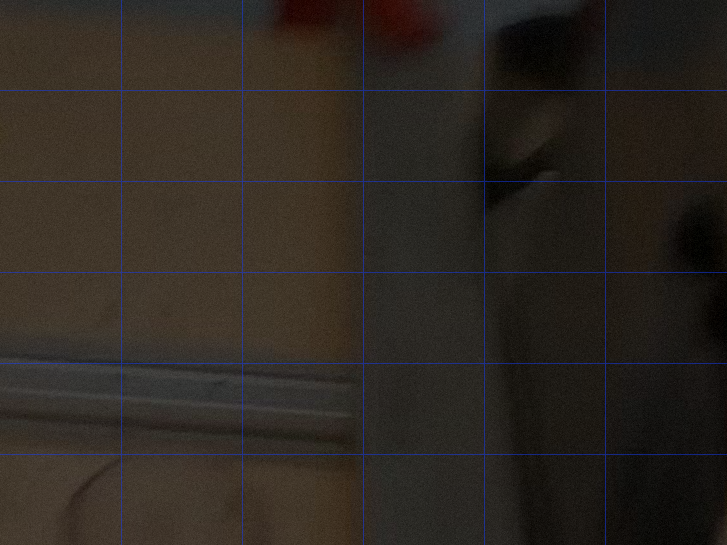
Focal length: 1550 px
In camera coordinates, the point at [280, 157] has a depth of 74.9 cm.
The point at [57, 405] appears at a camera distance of 60.0 cm.
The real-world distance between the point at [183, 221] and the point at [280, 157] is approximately 7.0 cm.
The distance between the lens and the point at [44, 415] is 59.4 cm.
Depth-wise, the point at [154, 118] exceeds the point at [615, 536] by 25.1 cm.
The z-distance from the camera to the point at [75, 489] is 56.7 cm.
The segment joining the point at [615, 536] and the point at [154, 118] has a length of 34.8 cm.
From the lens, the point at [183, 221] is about 70.4 cm away.
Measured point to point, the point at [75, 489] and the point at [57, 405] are 4.5 cm apart.
